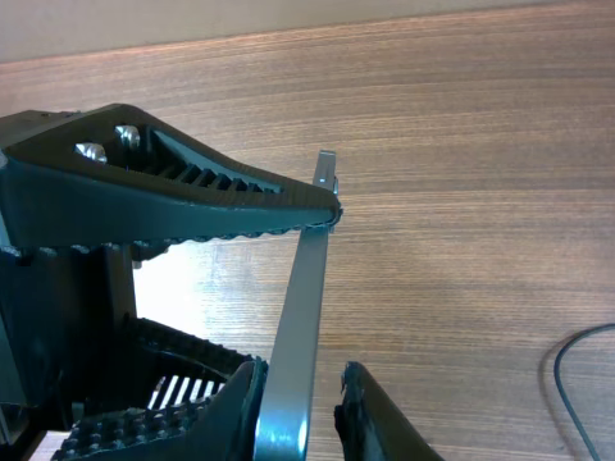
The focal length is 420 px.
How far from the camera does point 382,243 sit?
416 mm

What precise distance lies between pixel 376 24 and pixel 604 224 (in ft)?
1.105

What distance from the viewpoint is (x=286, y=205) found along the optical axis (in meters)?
0.112

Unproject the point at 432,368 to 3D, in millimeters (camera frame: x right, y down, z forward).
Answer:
(111, 123, 371)

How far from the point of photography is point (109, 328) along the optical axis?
153mm

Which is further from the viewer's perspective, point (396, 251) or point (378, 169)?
point (378, 169)

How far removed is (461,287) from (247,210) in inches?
13.09

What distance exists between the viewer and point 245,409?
7.4cm

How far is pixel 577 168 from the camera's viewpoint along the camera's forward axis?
41.3 centimetres

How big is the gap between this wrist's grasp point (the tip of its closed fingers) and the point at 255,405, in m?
0.016

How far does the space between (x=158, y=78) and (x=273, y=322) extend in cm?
35.2

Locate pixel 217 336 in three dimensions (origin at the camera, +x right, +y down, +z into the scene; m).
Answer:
(-0.089, 0.105, 0.410)

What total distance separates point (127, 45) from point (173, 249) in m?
0.311

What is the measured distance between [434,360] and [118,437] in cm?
30.5

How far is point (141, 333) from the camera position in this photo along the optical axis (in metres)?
0.168

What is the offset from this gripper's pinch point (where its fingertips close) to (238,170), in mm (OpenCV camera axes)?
(-19, -52, 28)

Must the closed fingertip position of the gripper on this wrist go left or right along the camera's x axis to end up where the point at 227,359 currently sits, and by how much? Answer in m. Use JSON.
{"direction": "left", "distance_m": 0.030}

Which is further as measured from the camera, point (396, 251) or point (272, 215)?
point (396, 251)

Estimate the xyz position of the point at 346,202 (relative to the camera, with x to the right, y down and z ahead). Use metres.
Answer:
(0.041, -0.029, 0.437)

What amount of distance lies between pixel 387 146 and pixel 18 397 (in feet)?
1.325

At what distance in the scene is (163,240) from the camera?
0.345 feet

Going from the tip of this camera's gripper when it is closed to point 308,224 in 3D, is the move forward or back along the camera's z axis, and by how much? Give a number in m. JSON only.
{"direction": "forward", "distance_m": 0.019}

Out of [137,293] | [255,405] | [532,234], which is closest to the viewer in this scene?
[255,405]

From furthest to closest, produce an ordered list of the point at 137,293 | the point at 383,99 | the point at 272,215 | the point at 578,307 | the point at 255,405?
1. the point at 383,99
2. the point at 137,293
3. the point at 578,307
4. the point at 272,215
5. the point at 255,405

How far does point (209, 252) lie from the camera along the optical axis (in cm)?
44.2

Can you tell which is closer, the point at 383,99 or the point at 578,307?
the point at 578,307

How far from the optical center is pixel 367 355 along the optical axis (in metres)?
0.383
